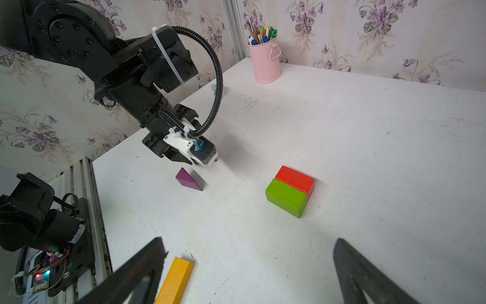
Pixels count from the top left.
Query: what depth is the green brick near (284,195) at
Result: 0.271 m
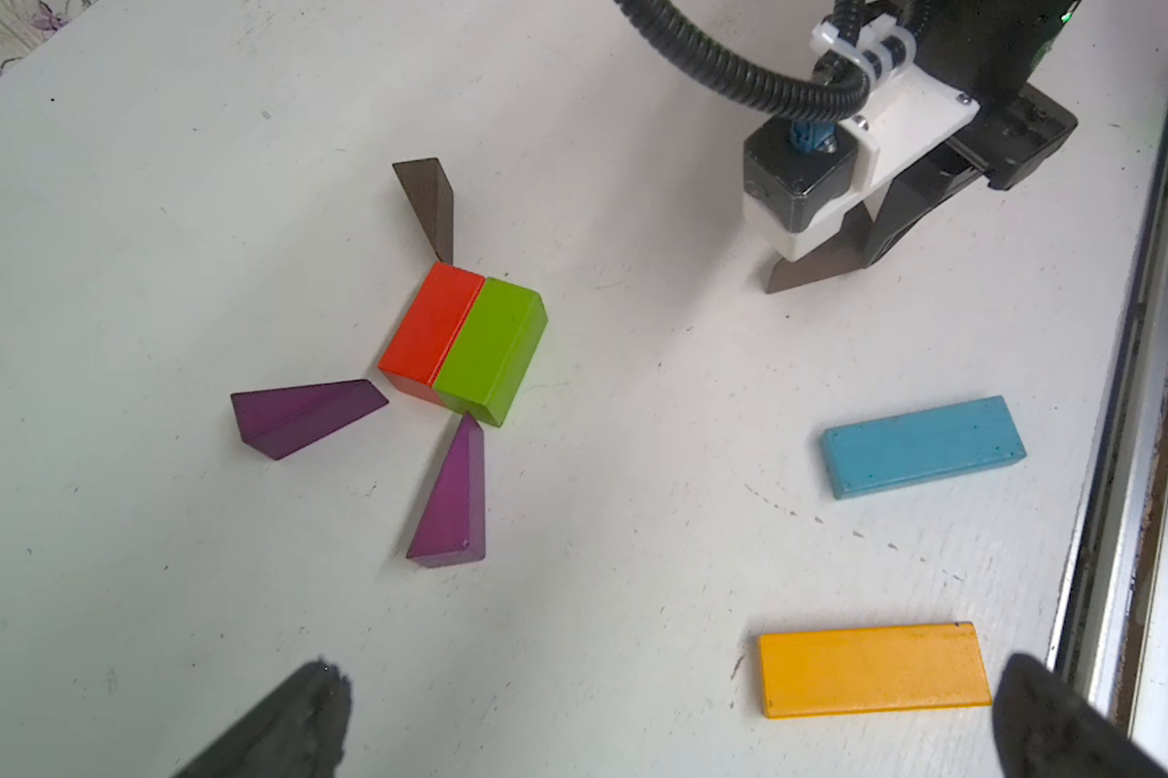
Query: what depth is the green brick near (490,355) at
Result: 0.313 m
